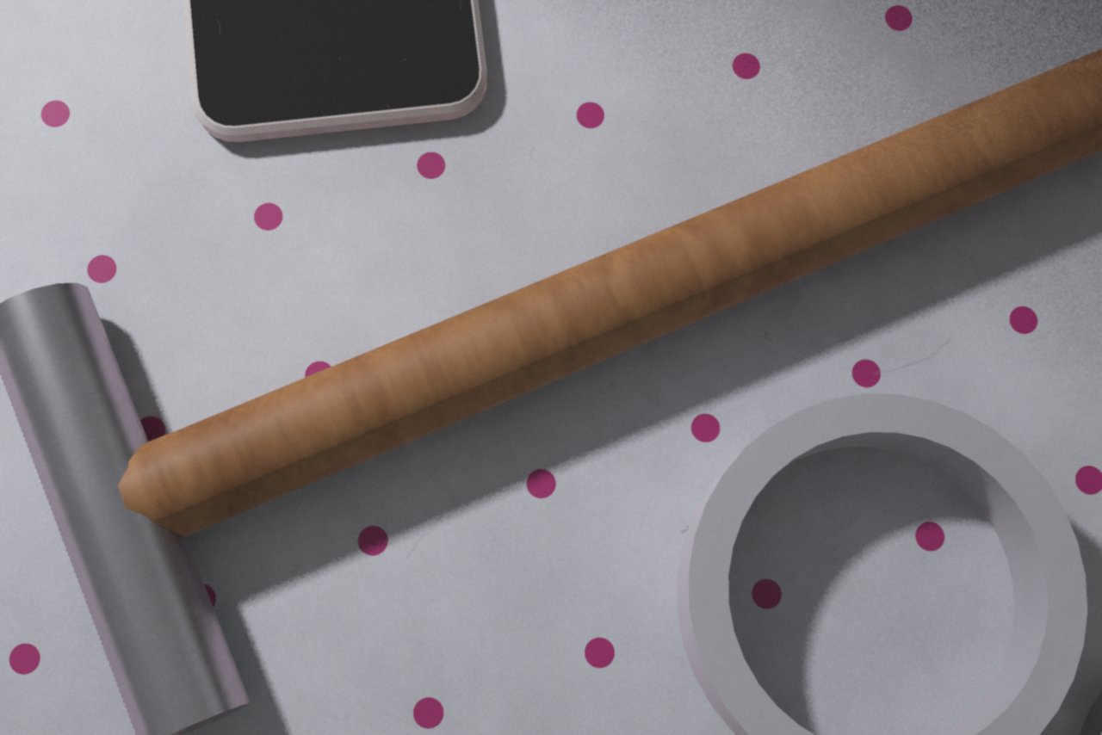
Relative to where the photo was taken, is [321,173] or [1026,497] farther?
[321,173]

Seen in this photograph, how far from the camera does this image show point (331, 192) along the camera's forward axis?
402 mm

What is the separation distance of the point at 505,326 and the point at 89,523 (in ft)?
0.353

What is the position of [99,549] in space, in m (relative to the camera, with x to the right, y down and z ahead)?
(-0.104, 0.042, 0.356)

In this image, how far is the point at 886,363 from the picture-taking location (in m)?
0.398

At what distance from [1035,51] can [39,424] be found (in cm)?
27.6

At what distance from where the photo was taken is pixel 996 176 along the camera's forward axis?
388mm

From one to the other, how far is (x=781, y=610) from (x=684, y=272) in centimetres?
8.8

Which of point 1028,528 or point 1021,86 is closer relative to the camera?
point 1028,528

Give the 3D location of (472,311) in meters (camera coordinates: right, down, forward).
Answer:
(-0.019, -0.014, 0.377)

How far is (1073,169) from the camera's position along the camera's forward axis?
41.1cm

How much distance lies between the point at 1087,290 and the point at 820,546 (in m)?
0.100

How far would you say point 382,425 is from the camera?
1.205 ft

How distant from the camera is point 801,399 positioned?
39.6 cm

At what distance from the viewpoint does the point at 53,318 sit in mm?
367

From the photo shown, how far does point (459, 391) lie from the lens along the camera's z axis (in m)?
0.369

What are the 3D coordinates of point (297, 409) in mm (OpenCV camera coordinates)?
(-60, 10, 365)

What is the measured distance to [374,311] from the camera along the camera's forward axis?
39.6 centimetres

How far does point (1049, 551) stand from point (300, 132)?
215 mm

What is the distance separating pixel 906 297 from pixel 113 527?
0.679ft

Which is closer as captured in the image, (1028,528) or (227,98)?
(1028,528)
